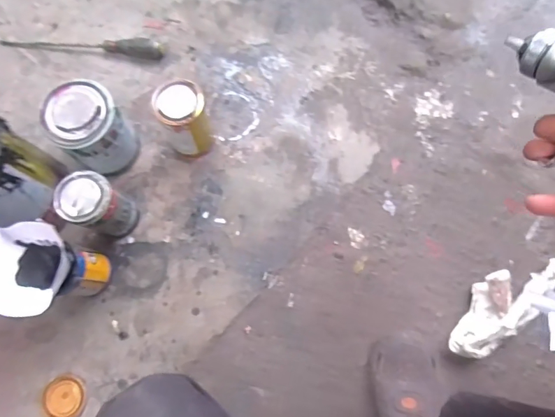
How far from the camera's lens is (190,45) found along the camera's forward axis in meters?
0.759

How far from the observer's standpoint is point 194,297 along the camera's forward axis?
2.175ft

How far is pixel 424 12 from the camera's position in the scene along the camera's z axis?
0.744 meters

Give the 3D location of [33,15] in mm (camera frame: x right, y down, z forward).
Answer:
(-441, -349, 763)

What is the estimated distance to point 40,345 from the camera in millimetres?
642

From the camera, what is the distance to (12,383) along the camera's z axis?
0.625 meters

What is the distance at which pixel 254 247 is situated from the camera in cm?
68.2

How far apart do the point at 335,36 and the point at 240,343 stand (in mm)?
556

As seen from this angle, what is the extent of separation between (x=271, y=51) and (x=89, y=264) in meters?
0.470

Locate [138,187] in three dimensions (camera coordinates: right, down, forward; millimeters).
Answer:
(-228, -35, 695)

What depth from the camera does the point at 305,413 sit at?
2.113ft

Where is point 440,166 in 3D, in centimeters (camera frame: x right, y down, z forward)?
(27.3, -7.0, 70.8)

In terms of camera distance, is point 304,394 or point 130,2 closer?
point 304,394

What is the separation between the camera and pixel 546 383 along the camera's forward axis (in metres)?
0.662

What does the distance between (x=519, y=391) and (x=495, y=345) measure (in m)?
0.085

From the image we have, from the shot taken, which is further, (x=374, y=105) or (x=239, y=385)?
(x=374, y=105)

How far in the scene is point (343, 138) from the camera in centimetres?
71.3

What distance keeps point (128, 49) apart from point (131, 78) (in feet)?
0.157

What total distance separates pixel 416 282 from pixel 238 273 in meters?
0.287

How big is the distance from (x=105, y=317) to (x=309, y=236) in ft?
1.123

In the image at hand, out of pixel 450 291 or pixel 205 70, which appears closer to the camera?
pixel 450 291
